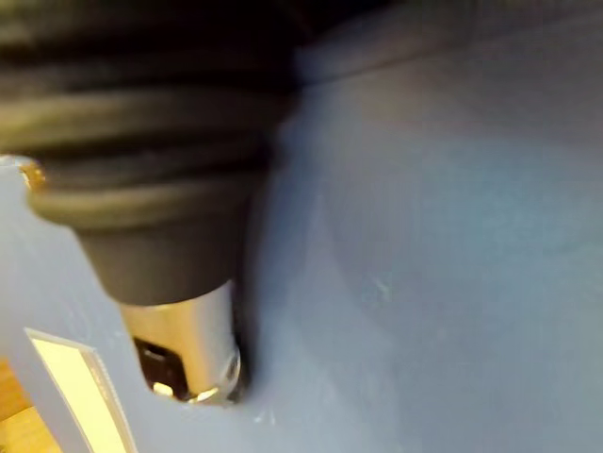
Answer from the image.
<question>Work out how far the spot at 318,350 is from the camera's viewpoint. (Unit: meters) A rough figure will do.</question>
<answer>0.09 meters.</answer>
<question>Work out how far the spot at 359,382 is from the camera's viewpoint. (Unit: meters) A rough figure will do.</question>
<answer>0.09 meters.</answer>
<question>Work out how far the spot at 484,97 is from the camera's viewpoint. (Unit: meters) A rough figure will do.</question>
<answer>0.07 meters.</answer>
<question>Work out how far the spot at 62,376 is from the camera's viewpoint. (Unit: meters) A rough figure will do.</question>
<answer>0.20 meters.</answer>
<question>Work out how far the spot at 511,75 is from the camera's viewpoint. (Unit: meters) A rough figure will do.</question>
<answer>0.07 meters.</answer>
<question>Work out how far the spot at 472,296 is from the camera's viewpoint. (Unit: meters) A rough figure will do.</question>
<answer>0.08 meters.</answer>
